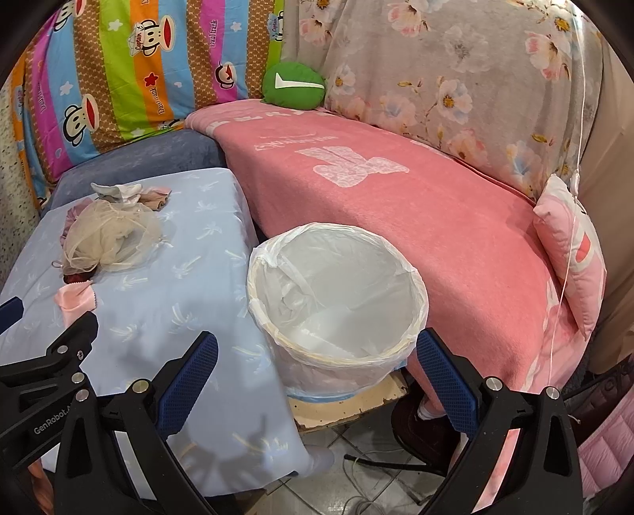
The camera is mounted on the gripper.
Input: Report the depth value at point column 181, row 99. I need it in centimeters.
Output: 81.8 centimetres.
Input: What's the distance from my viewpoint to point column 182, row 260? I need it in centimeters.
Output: 33.5 centimetres.
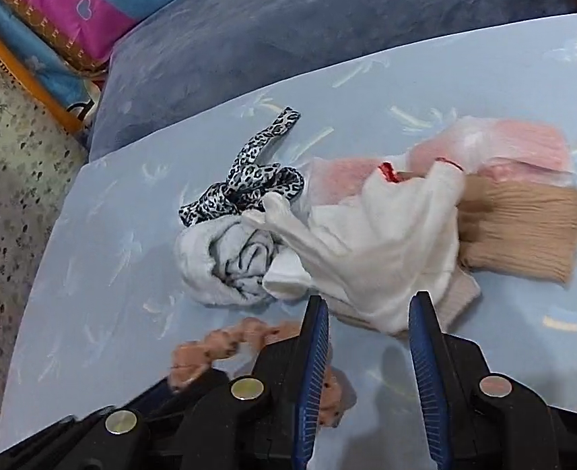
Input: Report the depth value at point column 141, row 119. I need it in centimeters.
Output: 48.5 centimetres.
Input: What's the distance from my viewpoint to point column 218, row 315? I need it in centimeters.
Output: 24.6 centimetres.
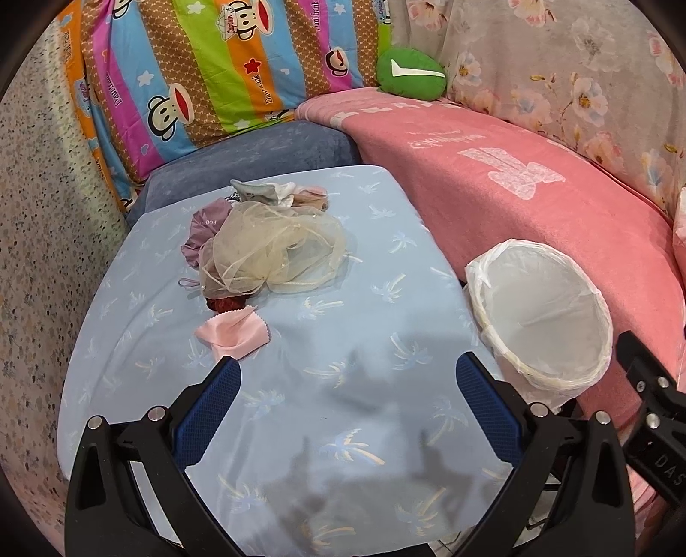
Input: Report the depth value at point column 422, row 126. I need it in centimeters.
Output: 68.8 centimetres.
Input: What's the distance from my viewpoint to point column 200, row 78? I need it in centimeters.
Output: 63.1 centimetres.
